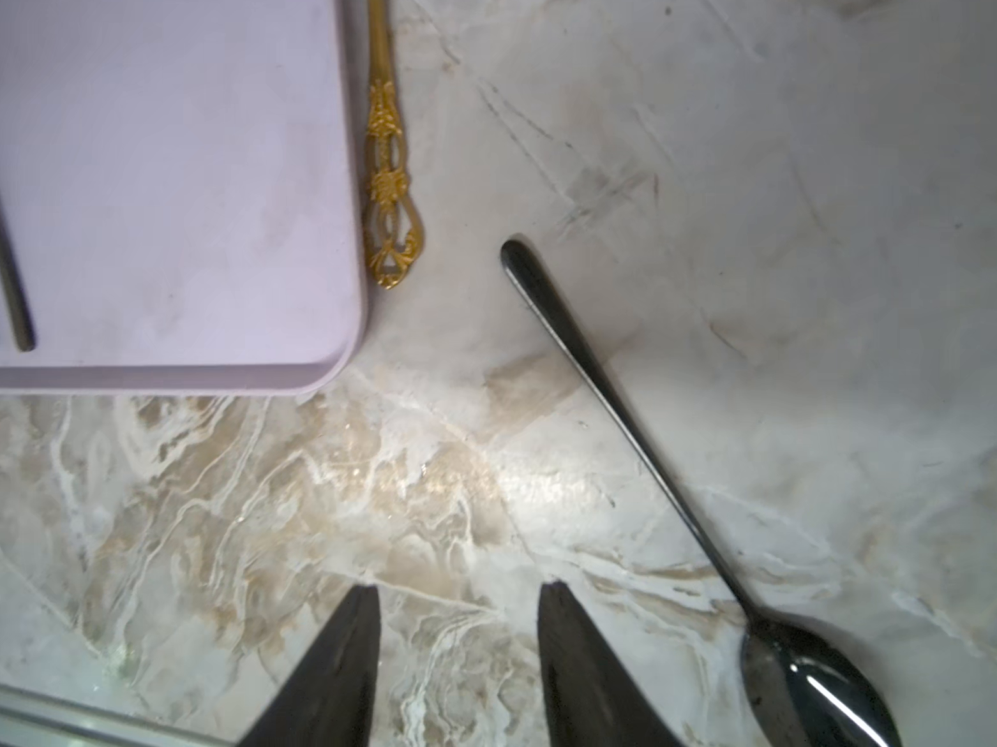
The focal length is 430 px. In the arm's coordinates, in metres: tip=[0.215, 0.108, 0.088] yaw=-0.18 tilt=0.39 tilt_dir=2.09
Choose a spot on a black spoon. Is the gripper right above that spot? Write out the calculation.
Black spoon: pixel (816, 705)
Spot straight below the gripper: (513, 467)
Error right in the image ≈ 0.101 m
Error up in the image ≈ -0.057 m
Image right, in the arm's axes = (cos(yaw), sin(yaw)) = (cos(-0.18), sin(-0.18)) = (0.984, -0.179)
Image up, in the arm's axes = (-sin(yaw), cos(yaw)) = (0.179, 0.984)
Move = error right × image right + error up × image up = 0.101 × (0.984, -0.179) + (-0.057) × (0.179, 0.984) = (0.089, -0.074) m
Goal = tip + move = (0.215, 0.108) + (0.089, -0.074) = (0.304, 0.034) m
Length of the move = √(0.089² + (-0.074)²) = 0.116 m
Lined up (within 0.02 m)? 0.116 ≥ 0.02, so no
